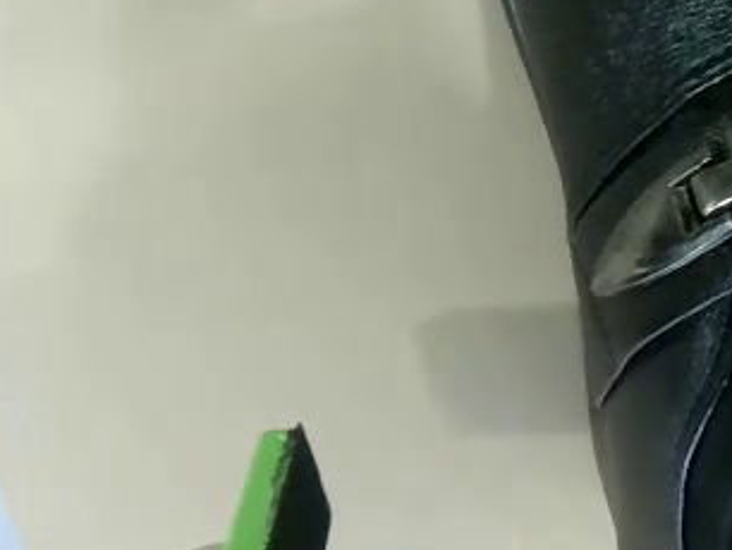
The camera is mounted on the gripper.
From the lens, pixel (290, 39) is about 15.9 cm away.
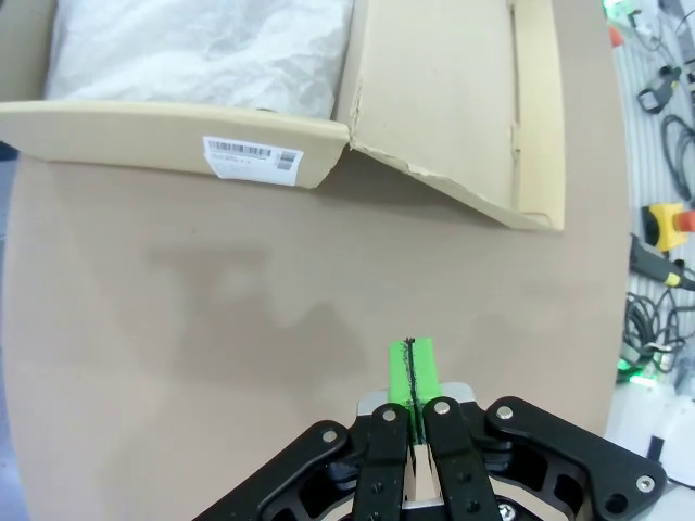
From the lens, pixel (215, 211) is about 26.6 cm away.
